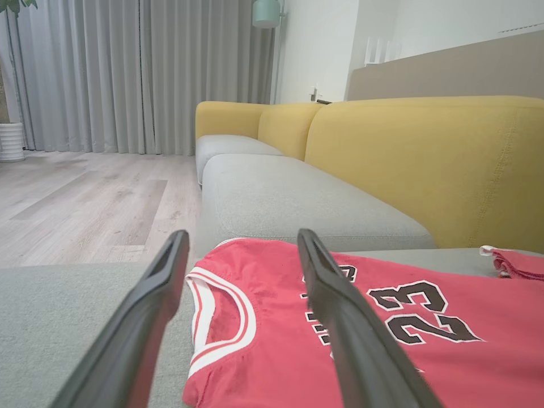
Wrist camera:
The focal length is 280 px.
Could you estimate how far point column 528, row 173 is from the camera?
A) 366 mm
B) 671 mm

B

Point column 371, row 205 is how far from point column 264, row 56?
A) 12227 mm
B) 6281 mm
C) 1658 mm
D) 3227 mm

D

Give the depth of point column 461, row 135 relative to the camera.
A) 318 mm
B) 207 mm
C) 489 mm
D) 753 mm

D

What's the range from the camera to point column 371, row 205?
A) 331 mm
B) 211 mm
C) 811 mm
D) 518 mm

C

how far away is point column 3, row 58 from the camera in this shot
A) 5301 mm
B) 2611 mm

B

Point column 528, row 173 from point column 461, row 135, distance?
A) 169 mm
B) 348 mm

A

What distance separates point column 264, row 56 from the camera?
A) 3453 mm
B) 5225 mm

A

